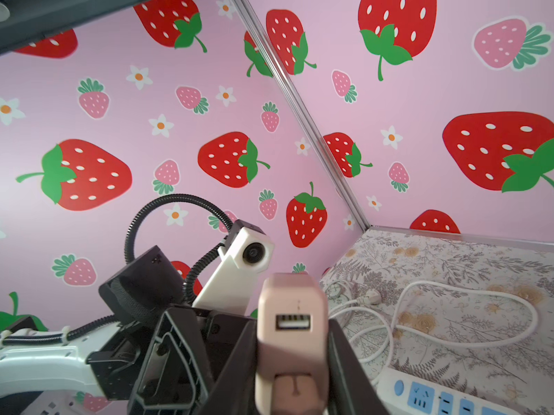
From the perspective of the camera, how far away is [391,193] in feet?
2.36

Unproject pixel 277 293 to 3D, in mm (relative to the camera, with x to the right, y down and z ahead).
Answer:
(0, 29, 84)

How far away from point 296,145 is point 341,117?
192mm

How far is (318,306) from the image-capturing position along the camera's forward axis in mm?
82

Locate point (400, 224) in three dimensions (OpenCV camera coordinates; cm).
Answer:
(42.4, 5.6, 76.8)

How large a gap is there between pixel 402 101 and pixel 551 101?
0.816 feet

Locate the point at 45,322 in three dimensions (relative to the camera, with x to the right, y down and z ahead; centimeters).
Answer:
(-55.9, 26.1, 61.6)

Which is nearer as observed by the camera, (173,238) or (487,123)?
(487,123)

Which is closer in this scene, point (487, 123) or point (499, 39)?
point (499, 39)

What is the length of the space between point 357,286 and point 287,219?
0.31 m

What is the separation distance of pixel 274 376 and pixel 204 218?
69.2 centimetres

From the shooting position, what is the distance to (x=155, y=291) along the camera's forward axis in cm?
25.2

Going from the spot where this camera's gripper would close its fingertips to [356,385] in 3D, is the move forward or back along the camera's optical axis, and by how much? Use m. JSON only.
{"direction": "back", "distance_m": 0.032}

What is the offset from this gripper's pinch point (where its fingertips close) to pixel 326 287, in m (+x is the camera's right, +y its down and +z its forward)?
(0.142, 0.171, 0.585)

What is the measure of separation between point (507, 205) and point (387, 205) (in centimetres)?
32.4

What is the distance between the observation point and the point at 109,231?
0.66m

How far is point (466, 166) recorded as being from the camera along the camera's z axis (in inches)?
19.22

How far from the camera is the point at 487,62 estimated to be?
365 mm

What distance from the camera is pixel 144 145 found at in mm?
681

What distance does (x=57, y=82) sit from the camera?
2.022ft

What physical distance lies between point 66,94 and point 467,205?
1032 mm

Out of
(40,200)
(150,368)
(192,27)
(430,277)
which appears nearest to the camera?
(150,368)

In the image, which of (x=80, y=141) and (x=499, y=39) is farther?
(x=80, y=141)

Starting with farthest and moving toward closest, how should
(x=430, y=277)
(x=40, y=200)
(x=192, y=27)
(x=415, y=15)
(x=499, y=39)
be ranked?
(x=192, y=27), (x=40, y=200), (x=430, y=277), (x=415, y=15), (x=499, y=39)

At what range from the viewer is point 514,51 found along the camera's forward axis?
333 mm

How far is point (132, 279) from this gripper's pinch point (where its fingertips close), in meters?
0.21

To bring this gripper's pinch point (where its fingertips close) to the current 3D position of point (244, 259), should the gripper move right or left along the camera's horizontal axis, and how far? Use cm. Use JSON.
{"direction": "left", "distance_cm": 3.4}
